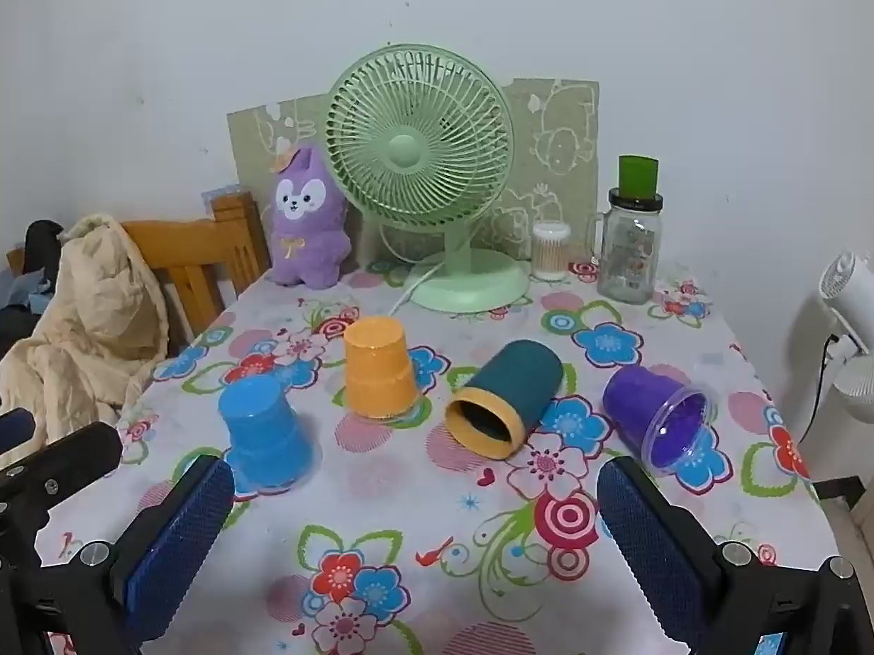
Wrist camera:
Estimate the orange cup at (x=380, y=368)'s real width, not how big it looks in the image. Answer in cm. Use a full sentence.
The orange cup at (x=380, y=368) is roughly 6.1 cm across.

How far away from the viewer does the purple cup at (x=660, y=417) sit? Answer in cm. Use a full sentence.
The purple cup at (x=660, y=417) is at a depth of 27.3 cm.

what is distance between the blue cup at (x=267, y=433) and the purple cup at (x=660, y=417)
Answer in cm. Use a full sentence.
A straight line from the blue cup at (x=267, y=433) to the purple cup at (x=660, y=417) would be 28.9 cm long.

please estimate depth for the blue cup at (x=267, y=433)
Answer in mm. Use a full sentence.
In this image, the depth of the blue cup at (x=267, y=433) is roughly 309 mm.

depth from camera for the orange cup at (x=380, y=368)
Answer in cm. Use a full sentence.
The camera is separated from the orange cup at (x=380, y=368) by 36.9 cm.

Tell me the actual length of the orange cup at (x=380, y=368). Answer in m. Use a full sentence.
At its longest, the orange cup at (x=380, y=368) measures roughly 0.093 m.

